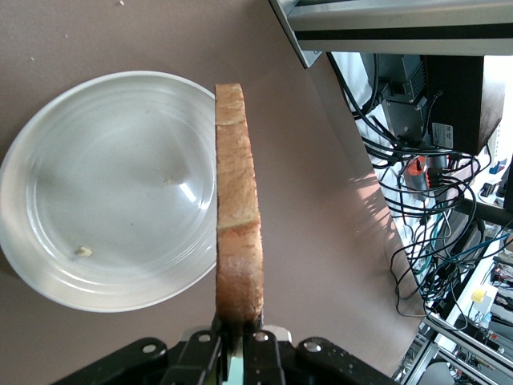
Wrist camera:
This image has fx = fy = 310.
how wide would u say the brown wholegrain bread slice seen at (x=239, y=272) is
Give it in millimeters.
17
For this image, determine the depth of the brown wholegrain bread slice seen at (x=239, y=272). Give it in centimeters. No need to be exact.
12
